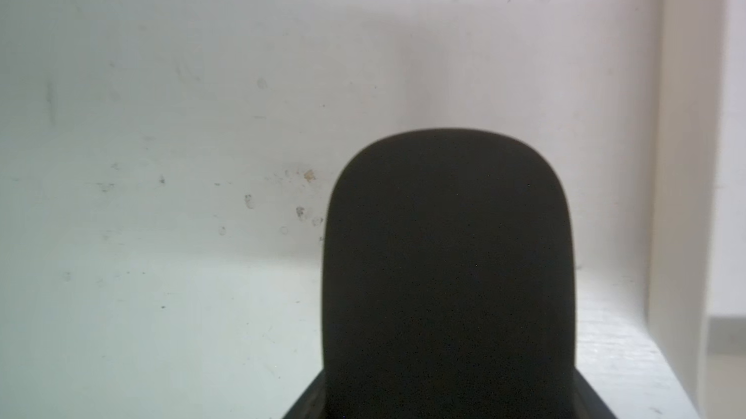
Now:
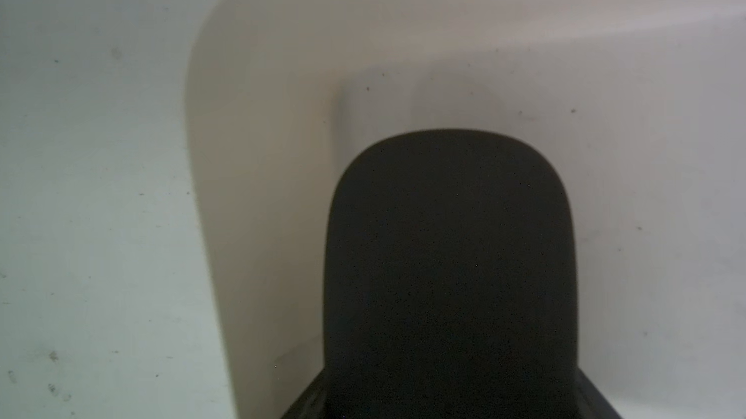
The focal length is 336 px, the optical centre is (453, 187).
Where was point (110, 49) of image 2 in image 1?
out of view
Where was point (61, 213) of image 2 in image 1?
[358, 13]
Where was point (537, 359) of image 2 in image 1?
moved
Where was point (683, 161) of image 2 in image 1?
out of view
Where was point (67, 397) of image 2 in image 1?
[320, 224]
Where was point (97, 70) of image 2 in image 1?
out of view
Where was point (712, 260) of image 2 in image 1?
out of view
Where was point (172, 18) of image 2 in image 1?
out of view
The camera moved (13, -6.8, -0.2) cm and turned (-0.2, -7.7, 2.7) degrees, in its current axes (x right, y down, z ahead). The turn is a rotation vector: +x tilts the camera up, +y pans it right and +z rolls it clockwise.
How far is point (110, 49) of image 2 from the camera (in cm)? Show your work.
In image 1: out of view, so can't triangulate
Estimated depth ~ 11.7 cm
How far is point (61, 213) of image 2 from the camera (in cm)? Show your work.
In image 1: (358, 13)
Lens distortion: small, but non-square pixels can throw off triangulation
Estimated depth ~ 12.9 cm
